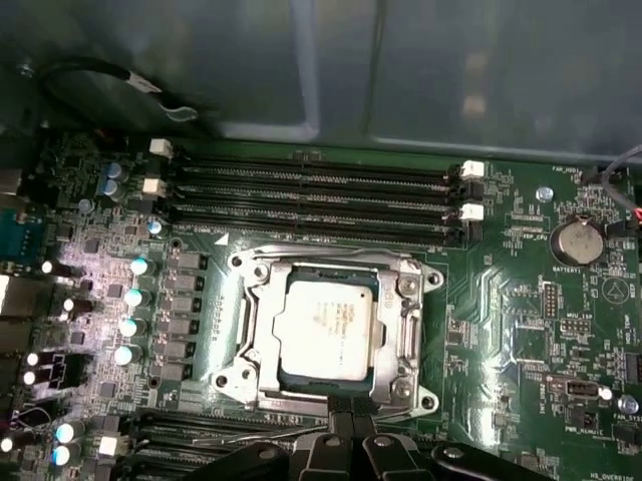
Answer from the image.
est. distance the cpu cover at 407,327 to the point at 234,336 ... 3.1 inches
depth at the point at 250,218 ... 7.6 inches
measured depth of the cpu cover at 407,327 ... 7.0 inches
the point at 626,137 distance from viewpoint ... 6.7 inches
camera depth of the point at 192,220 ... 7.7 inches
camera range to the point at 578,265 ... 7.2 inches
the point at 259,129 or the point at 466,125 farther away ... the point at 259,129
